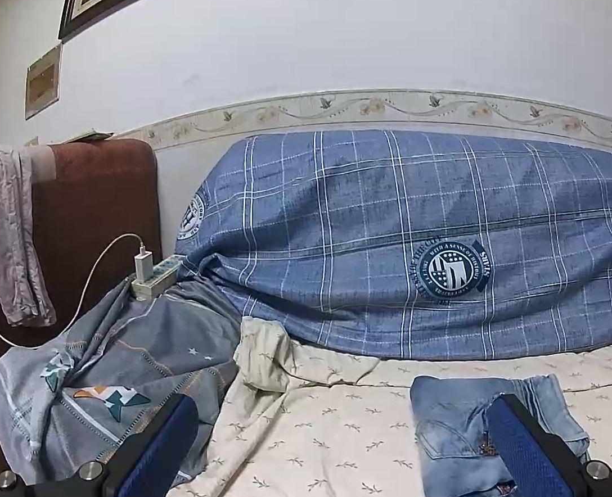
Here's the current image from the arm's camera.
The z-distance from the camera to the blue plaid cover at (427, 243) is 642mm.
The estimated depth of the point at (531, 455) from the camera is 65mm.
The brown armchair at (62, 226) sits 687mm from the camera.
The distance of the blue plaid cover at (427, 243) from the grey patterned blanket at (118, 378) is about 586mm.
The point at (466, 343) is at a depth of 570mm.
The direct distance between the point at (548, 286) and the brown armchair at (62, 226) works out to 1071mm.
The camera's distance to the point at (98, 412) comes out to 343mm.
